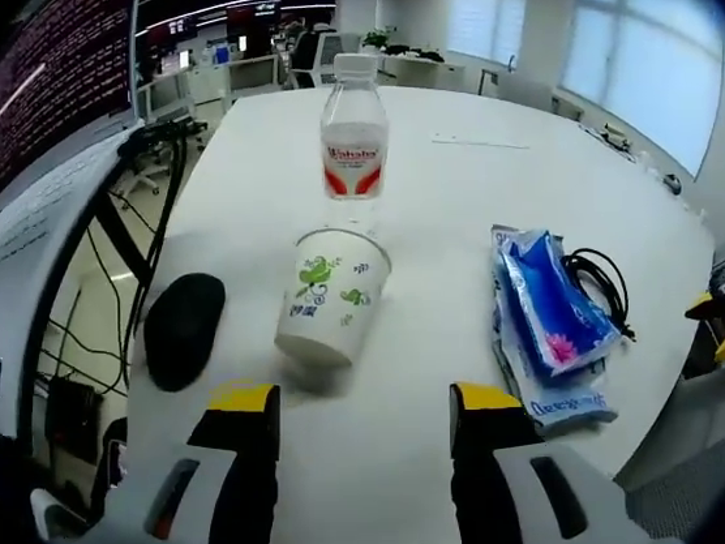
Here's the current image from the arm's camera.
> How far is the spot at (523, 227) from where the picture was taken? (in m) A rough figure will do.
Approx. 0.31 m.
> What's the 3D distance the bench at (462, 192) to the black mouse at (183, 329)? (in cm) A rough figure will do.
Approx. 36 cm.
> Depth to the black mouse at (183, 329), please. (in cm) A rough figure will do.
Approx. 17 cm.
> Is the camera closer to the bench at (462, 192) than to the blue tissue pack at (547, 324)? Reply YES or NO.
NO.
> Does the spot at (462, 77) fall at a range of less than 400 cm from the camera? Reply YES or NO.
YES.
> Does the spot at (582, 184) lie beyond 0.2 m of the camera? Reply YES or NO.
YES.
